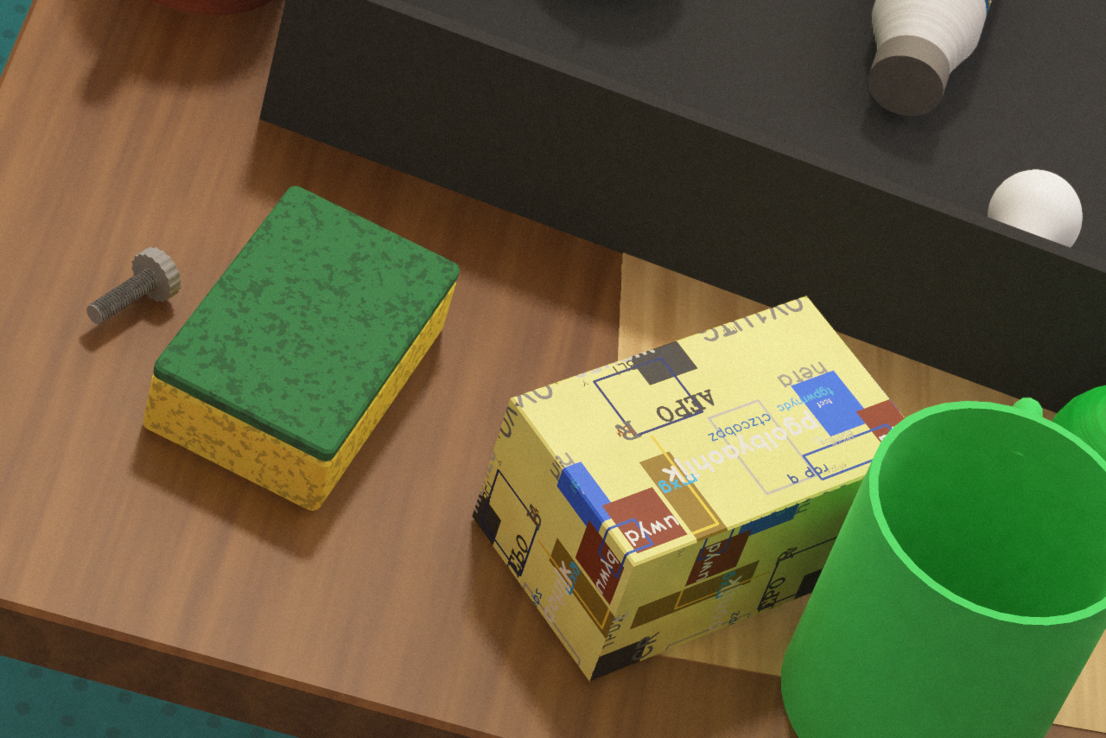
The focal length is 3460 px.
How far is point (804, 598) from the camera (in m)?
1.202
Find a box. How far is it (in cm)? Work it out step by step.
Position in the image: (683, 483)
Endpoints: (502, 559), (892, 403)
Size in the image = √((892 − 502)² + (559 − 403)²) = 420 px
Physical size ≈ 14.3 cm
Depth = focal length × physical size ÷ size in the image = 3460 × 14.3 ÷ 420 = 117.8 cm
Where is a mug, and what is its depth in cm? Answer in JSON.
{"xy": [982, 541], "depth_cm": 117.9}
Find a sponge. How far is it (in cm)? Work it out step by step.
Position in the image: (300, 347)
Endpoints: (213, 285), (388, 406)
Size in the image = √((388 − 213)² + (406 − 285)²) = 213 px
Physical size ≈ 7.3 cm
Depth = focal length × physical size ÷ size in the image = 3460 × 7.3 ÷ 213 = 118.6 cm
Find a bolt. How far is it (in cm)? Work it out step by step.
Position in the image: (143, 282)
Endpoints: (90, 318), (173, 263)
Size in the image = √((173 − 90)² + (318 − 263)²) = 100 px
Physical size ≈ 3.6 cm
Depth = focal length × physical size ÷ size in the image = 3460 × 3.6 ÷ 100 = 124.6 cm
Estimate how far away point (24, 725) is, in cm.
196.6
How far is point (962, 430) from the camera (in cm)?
114.0
